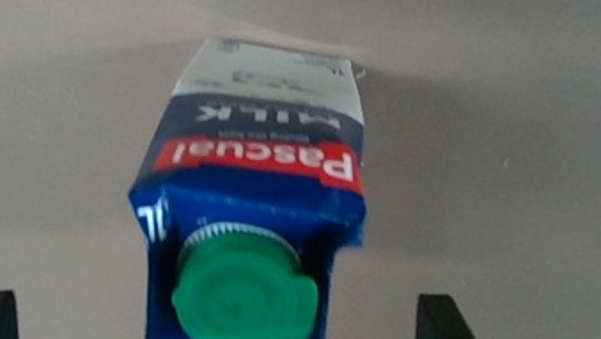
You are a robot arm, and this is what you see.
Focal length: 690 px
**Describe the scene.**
A blue and white Pascual milk carton with a green cap lies on a plain greyish-beige surface, its top towards the camera. Its lettering appears upside down. Dark gripper tips show at the lower edges of the photo.

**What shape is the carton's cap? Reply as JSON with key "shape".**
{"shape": "round"}

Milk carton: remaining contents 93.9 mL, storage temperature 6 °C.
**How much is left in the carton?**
The carton has 93.9 mL left.

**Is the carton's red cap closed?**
The cap is green, and looks closed.

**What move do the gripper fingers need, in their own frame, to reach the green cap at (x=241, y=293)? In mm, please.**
right: 6 / up: 9 / forward: 4

